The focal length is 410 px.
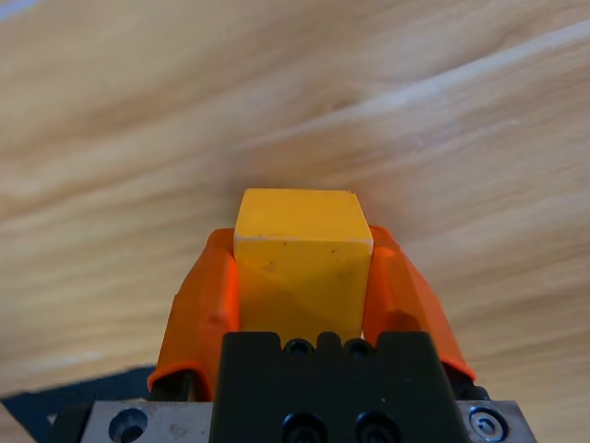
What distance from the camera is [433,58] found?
129 millimetres

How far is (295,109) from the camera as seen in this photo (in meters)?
0.139

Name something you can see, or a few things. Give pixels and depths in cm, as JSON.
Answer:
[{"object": "yellow cube", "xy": [301, 249], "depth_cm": 11.8}]

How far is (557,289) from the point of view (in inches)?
6.37

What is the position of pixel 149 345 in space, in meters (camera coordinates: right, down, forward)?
(-0.068, 0.058, 0.190)

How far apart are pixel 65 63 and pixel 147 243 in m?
0.072

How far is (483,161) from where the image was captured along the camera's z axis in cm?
14.2

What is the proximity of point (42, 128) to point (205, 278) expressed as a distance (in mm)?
92

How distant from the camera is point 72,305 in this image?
7.22 inches

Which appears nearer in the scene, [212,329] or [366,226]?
[212,329]

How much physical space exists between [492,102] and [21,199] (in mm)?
179

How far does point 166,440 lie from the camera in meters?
0.072

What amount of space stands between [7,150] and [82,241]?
44 mm

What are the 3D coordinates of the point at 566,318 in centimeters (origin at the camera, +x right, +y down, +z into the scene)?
(10.9, 3.9, 16.7)

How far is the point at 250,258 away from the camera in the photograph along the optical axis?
0.120 m

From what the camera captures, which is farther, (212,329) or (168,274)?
(168,274)

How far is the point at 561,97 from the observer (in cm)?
13.2

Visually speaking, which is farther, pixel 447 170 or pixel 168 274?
pixel 168 274
